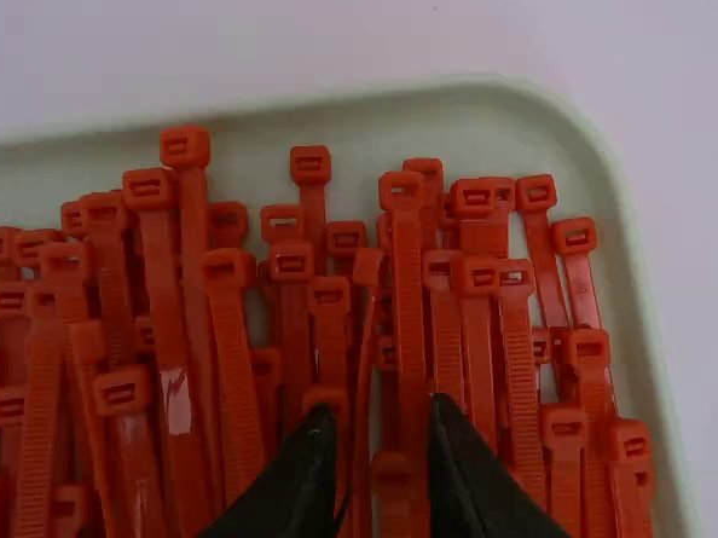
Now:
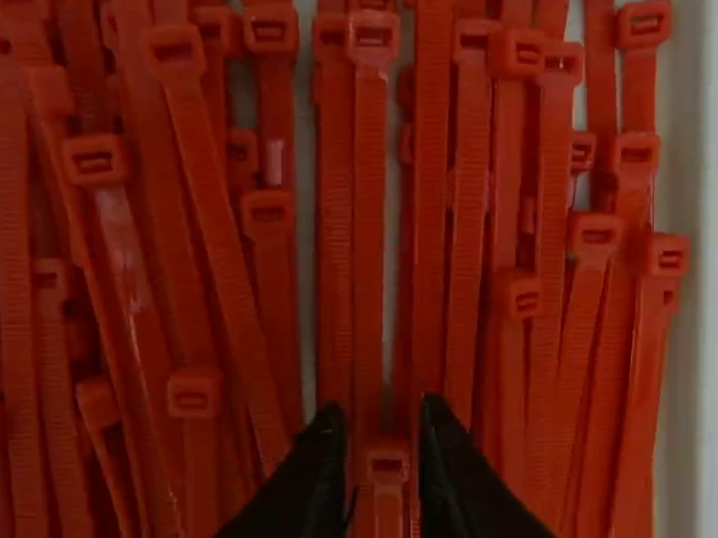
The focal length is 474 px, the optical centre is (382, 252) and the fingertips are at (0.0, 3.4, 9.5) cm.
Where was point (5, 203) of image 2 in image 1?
[32, 438]
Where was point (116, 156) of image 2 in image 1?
[139, 387]
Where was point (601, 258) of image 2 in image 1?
[573, 449]
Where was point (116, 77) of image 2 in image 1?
[144, 318]
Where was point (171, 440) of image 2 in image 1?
out of view
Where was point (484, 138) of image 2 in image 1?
[456, 349]
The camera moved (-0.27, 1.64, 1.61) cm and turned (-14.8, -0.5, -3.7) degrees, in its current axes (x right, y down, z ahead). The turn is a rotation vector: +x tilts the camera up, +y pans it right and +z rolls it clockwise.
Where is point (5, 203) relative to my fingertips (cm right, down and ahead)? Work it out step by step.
Same point in image 1: (32, 438)
Lens distortion: small
Without the rotation = (32, 438) rotated by (14.8, 0.5, 3.7) degrees = (51, 286)
Disparity in y = 286 - 203 = 83 px
Pixels from centre = 286 - 252 = 34 px
Depth = (focal length * move down - pixels from centre * move ahead) / disparity = (474 * 1.64 - 34 * 1.61) / 83 = (777.36 - 54.74) / 83 = 722.62 / 83 = 8.7 cm
Right of the camera = (x - centre x) * depth / focal length = (5 - 382) * 8.7 / 474 = -6.9 cm
Down from the camera = (y - centre y) * depth / focal length = (203 - 252) * 8.7 / 474 = -0.9 cm
Offset = (right, down, depth) - fingertips = (-6.9, -0.9, 8.7) - (0.0, 3.4, 9.5) = (-6.9, -4.3, -0.8) cm
Between the fingers? no
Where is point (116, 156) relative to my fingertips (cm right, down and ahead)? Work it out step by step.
Same point in image 1: (139, 387)
Lens distortion: small
Without the rotation = (139, 387) rotated by (14.8, 0.5, 3.7) degrees = (148, 246)
Disparity in y = 246 - 156 = 90 px
Pixels from centre = 246 - 252 = -6 px
Depth = (focal length * move down - pixels from centre * move ahead) / disparity = (474 * 1.64 - (-6) * 1.61) / 90 = (777.36 - (-9.66)) / 90 = 787.02 / 90 = 8.7 cm
Right of the camera = (x - centre x) * depth / focal length = (116 - 382) * 8.7 / 474 = -4.9 cm
Down from the camera = (y - centre y) * depth / focal length = (156 - 252) * 8.7 / 474 = -1.8 cm
Offset = (right, down, depth) - fingertips = (-4.9, -1.8, 8.7) - (0.0, 3.4, 9.5) = (-4.9, -5.2, -0.8) cm
Between the fingers? no
